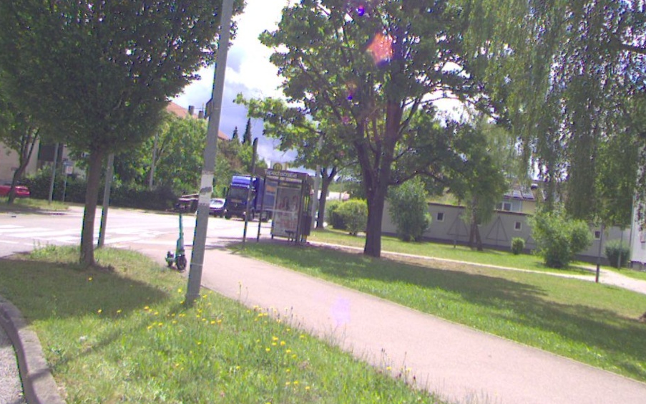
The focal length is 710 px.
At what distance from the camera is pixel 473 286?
64.7 ft

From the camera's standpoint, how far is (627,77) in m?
14.5

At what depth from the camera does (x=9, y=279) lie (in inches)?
388

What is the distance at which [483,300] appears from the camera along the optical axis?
49.6ft

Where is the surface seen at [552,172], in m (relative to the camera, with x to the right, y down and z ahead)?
(5.46, -0.67, 16.71)

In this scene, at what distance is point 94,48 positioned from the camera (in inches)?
417

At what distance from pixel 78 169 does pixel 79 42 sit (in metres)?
62.6

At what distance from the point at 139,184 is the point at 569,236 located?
4870 centimetres

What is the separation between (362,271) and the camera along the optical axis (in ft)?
59.0

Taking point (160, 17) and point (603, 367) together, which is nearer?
point (603, 367)

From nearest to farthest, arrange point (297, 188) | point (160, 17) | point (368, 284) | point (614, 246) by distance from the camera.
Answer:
1. point (160, 17)
2. point (368, 284)
3. point (297, 188)
4. point (614, 246)

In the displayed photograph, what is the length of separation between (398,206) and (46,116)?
3738 cm

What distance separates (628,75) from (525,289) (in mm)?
8082

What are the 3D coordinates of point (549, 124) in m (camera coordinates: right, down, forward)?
(5.30, -1.73, 16.48)

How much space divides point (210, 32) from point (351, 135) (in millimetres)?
13824

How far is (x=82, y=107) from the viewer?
36.5 feet

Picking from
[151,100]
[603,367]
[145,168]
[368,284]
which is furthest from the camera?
[145,168]

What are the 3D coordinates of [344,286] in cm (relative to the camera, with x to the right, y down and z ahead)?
(42, 157, 1363)

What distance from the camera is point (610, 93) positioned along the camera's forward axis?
562 inches

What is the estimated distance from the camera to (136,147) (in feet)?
40.1

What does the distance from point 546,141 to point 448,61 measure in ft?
28.0

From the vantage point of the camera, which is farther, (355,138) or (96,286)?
(355,138)

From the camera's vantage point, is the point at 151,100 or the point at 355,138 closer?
the point at 151,100
